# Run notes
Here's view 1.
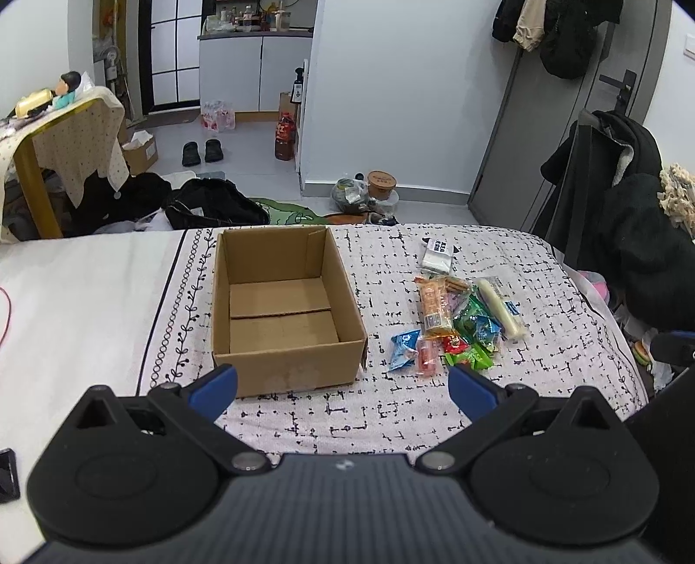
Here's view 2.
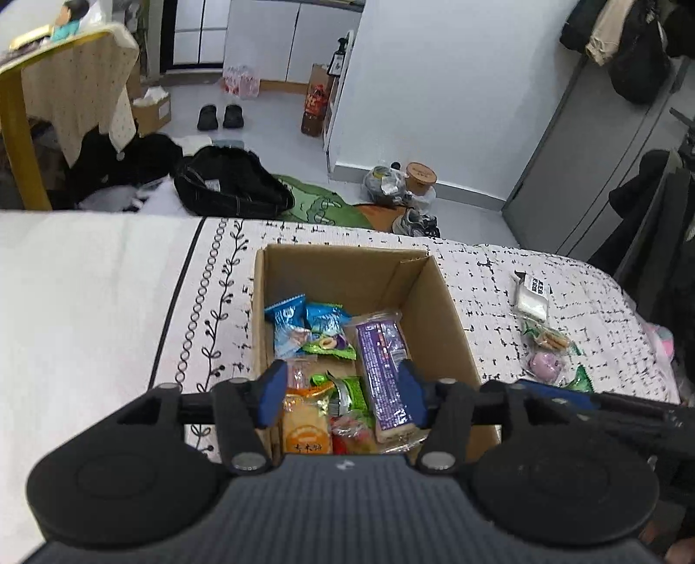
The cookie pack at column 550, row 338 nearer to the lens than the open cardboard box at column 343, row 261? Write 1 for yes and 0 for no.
0
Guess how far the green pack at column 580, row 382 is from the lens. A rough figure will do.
about 304 mm
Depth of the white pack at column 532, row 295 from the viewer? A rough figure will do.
about 399 mm
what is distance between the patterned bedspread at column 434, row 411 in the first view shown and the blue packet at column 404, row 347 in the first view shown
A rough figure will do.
about 91 mm
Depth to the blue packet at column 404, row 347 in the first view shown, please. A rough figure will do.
about 404 mm
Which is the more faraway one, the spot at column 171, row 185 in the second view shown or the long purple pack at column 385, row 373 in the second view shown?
the spot at column 171, row 185 in the second view shown
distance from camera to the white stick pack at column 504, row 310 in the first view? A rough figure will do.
about 466 mm
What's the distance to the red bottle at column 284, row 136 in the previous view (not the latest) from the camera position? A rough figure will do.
about 1677 mm
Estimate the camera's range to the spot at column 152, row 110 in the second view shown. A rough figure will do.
about 1256 mm
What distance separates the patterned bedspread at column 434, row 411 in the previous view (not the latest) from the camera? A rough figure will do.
about 367 mm
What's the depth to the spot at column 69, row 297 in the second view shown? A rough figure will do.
about 276 mm
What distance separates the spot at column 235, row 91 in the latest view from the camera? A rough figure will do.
about 1835 mm
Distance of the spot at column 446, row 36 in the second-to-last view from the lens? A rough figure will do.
about 1035 mm
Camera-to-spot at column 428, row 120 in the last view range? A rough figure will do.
about 1204 mm
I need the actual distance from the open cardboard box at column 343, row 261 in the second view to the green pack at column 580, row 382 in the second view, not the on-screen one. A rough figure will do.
about 321 mm
